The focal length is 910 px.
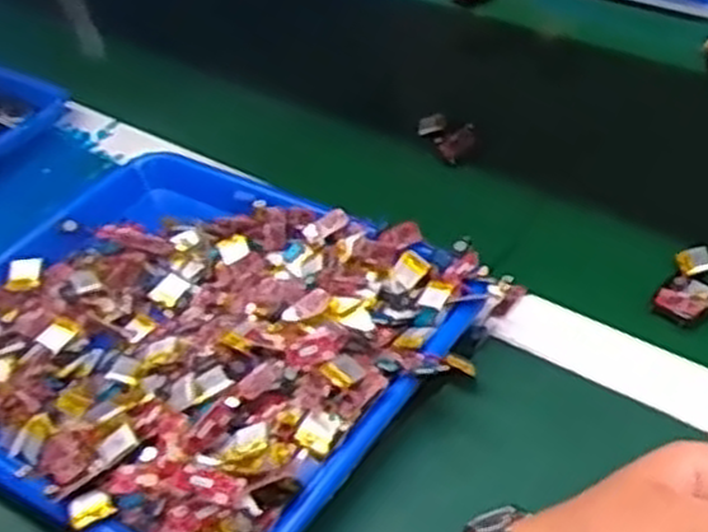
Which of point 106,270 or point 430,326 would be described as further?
point 106,270

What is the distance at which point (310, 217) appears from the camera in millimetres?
653

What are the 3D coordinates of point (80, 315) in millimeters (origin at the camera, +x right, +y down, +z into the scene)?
(-165, 28, 640)

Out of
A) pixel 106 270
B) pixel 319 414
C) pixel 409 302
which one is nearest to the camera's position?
pixel 319 414

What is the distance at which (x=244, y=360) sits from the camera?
0.545 m

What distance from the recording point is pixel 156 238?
2.269 ft

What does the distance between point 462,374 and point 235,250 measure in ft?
0.644

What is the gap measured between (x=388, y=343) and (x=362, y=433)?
62 mm

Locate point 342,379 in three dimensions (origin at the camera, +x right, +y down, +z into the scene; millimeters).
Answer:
(-3, 62, 526)

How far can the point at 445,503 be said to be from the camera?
1.746 ft

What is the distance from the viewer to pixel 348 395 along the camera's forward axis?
0.526 m

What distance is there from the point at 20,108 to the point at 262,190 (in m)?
0.260

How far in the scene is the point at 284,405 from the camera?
20.75 inches

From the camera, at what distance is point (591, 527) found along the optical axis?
16.24 inches

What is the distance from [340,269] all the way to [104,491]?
0.599 ft

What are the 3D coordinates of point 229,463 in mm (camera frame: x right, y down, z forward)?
(-58, 97, 499)

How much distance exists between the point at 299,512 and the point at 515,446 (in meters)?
0.126

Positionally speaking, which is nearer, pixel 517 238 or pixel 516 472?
pixel 516 472

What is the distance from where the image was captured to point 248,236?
0.667m

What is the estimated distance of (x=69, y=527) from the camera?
519mm

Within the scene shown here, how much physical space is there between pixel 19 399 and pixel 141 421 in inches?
4.03

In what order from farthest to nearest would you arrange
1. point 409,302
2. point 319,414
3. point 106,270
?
point 106,270 > point 409,302 > point 319,414
